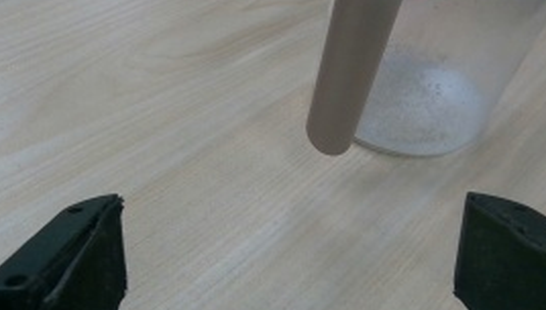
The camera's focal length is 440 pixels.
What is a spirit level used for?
A spirit level is used to check whether a surface is level or plumb.

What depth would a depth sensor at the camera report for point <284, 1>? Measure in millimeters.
276

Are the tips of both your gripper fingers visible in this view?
Yes, both are visible.

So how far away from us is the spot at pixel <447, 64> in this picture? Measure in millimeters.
157

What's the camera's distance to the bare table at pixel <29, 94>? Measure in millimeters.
196

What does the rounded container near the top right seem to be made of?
Clear plastic or glass

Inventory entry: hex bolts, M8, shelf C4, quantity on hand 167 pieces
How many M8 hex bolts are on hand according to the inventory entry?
167 pieces

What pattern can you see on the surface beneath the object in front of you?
It has a pale, streaky wood-grain pattern.

